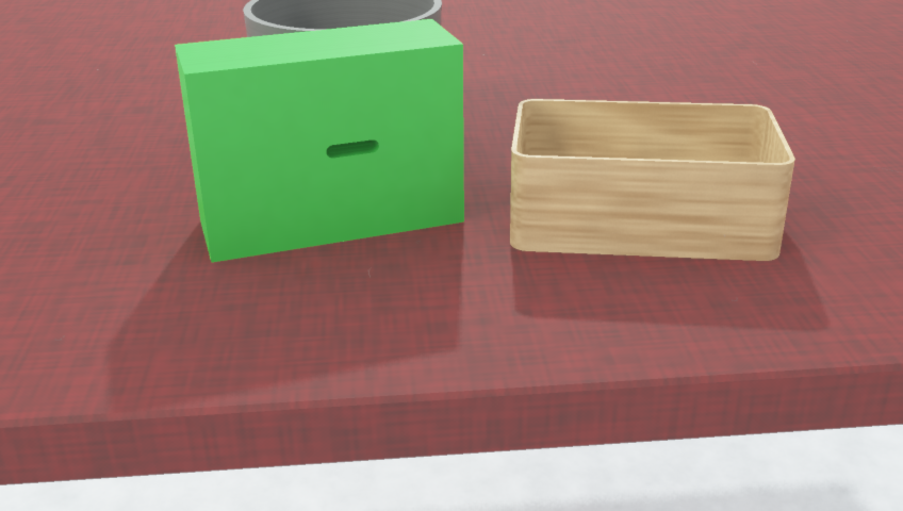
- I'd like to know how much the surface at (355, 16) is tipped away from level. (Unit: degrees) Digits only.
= 87
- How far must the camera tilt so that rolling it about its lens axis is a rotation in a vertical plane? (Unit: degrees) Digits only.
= 28
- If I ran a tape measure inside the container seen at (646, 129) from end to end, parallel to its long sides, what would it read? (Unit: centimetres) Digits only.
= 12
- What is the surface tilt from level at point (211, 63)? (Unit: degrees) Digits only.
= 0
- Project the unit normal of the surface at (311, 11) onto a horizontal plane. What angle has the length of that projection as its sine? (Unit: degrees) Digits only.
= 87
